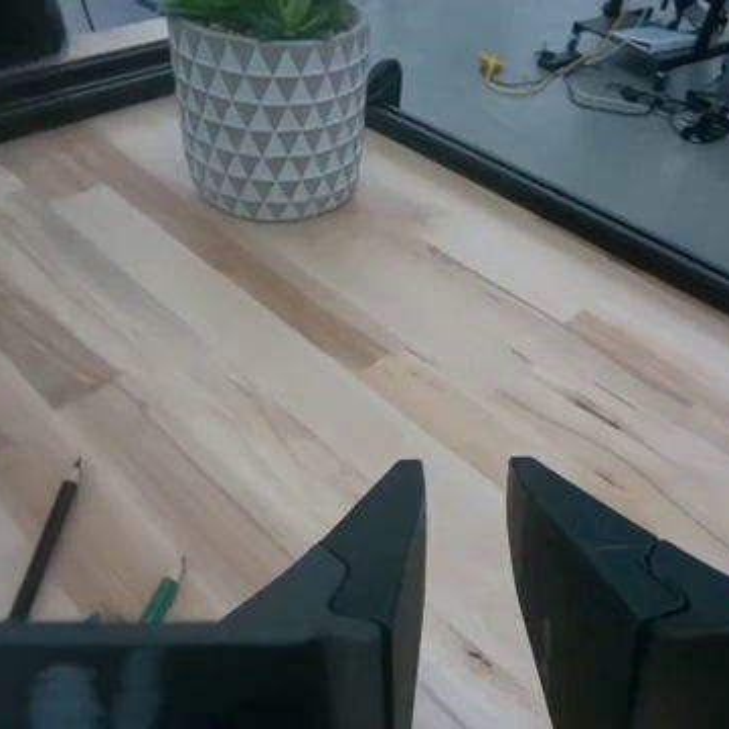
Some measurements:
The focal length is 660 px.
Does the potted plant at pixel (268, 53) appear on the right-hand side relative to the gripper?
nope
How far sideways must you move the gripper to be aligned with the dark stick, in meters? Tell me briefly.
0.165 metres left to line up with the dark stick.
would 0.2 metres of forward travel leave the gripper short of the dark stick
nope
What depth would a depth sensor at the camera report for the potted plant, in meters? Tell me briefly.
Somewhere near 0.391 metres.
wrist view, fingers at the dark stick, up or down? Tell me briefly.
Should be down.
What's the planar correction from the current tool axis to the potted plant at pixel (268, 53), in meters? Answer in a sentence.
It's 0.092 metres left and 0.093 metres up in the gripper's frame.
